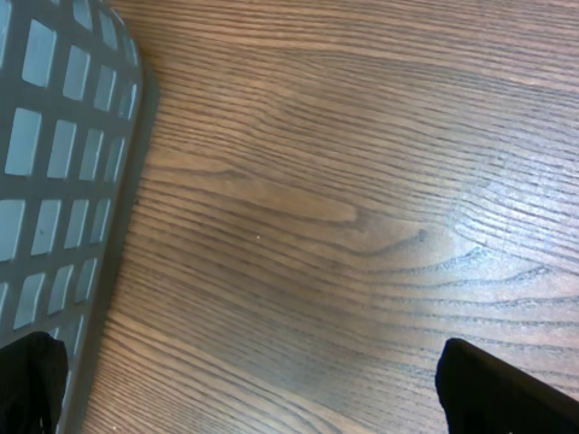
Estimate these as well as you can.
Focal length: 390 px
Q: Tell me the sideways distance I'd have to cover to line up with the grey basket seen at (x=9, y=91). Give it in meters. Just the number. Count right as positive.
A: -0.08
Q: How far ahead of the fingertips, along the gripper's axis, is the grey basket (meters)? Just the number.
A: 0.07
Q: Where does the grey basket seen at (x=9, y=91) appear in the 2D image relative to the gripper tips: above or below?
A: above
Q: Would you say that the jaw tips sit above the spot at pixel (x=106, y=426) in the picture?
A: yes
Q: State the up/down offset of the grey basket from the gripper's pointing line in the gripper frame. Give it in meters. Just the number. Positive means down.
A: -0.05
